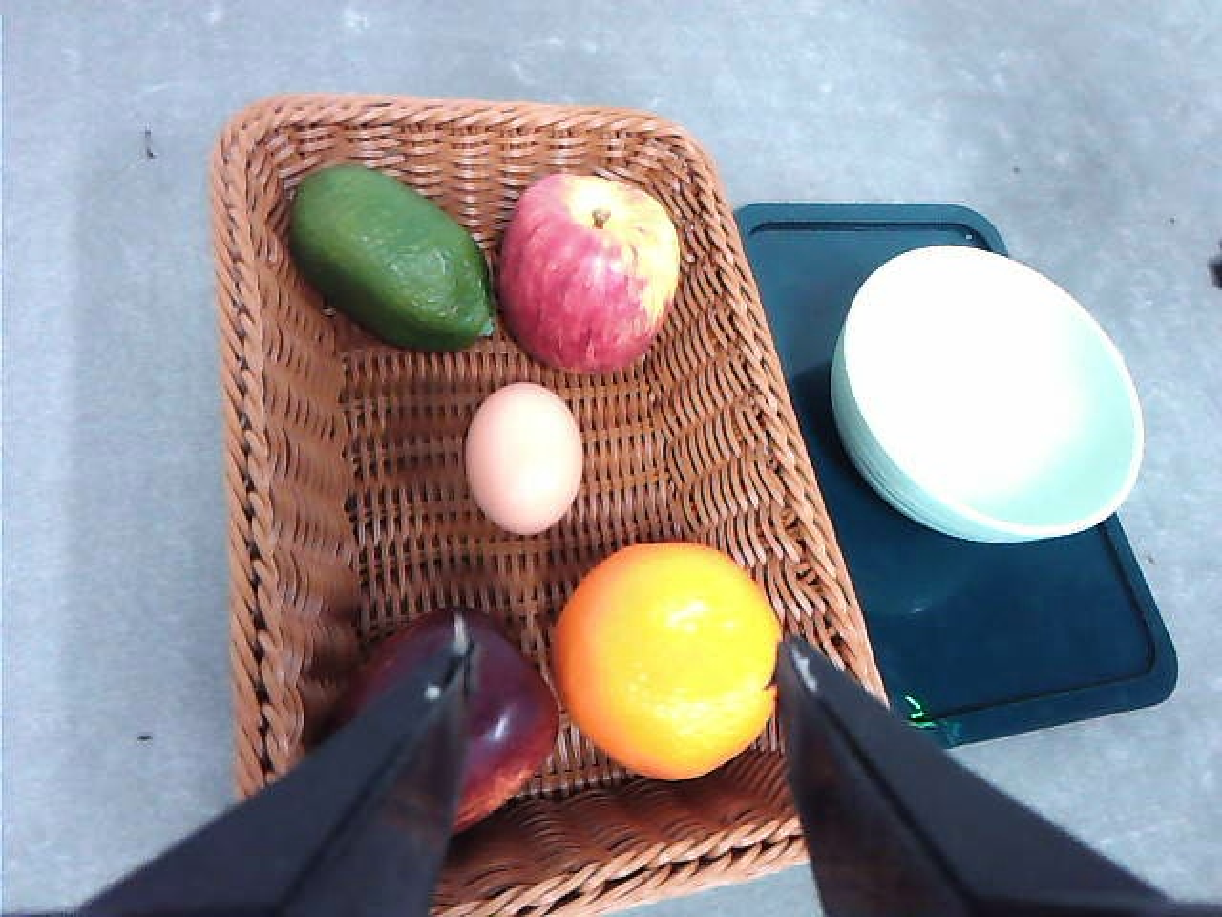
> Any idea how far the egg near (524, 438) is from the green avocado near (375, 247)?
3.4 inches.
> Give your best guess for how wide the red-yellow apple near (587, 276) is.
2.7 inches.
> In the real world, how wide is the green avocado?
2.1 inches.
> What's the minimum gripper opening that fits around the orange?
2.9 inches.
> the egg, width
1.7 inches.
